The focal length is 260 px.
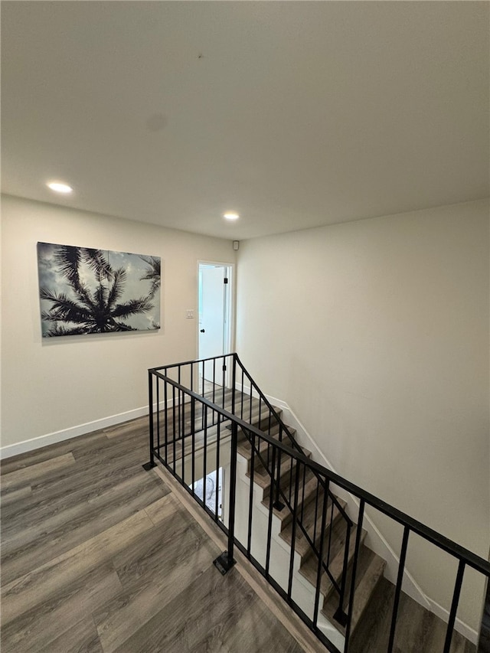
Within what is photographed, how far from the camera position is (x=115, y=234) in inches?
120

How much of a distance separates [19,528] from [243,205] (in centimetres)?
309

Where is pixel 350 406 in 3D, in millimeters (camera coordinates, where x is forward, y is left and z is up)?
(3072, -1251, -946)

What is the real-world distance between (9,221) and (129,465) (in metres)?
2.54

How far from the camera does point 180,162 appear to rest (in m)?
1.68

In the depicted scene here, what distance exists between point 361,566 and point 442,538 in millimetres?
2766

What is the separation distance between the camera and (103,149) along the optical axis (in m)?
1.55

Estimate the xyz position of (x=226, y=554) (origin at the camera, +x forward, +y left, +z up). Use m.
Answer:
(1.63, 0.12, -1.44)

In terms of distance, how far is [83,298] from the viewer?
285 cm

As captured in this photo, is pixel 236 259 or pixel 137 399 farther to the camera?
pixel 236 259

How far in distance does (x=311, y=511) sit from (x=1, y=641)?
2.65 metres

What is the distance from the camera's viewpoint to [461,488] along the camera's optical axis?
2309 millimetres

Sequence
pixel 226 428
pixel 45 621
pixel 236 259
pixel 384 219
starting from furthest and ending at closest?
pixel 236 259 > pixel 226 428 > pixel 384 219 > pixel 45 621

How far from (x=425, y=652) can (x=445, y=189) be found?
3750mm

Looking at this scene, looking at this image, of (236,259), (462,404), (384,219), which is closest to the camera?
(462,404)

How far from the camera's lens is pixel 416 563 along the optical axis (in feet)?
8.53

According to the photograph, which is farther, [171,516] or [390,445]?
[390,445]

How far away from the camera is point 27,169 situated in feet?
6.00

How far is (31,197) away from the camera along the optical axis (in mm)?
2418

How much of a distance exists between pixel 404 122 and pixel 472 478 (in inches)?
110

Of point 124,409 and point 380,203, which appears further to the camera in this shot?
point 124,409

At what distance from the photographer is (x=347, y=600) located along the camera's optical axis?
2.41m

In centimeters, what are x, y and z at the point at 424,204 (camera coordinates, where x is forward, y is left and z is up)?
(233, -162, 110)
